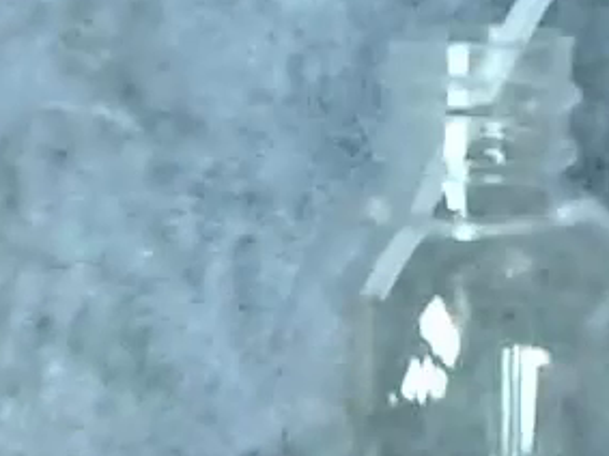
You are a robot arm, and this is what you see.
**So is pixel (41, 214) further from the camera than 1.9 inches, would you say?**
yep

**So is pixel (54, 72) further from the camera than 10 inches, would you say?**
nope

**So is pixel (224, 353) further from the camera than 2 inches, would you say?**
yep

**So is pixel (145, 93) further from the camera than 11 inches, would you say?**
nope

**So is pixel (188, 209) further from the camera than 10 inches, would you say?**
nope

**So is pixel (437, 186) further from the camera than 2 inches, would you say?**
yep

